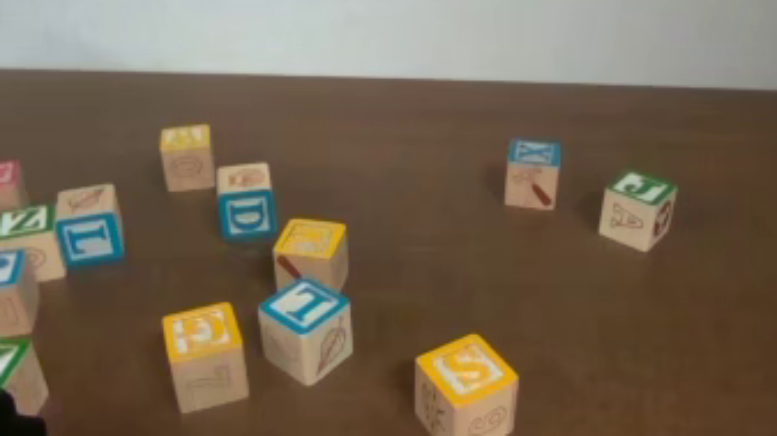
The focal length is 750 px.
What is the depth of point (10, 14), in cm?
64.6
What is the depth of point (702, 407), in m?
0.324
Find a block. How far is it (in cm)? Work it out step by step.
Position in the image: (464, 374)
Edge pixels: (421, 417), (512, 371)
Size in pixels = sqrt((512 - 421)**2 + (417 - 371)**2) = 102 px
Physical size ~ 4.3 cm
Depth = focal length * physical size / size in pixels = 750 * 4.3 / 102 = 31.6 cm
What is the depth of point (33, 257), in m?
0.396
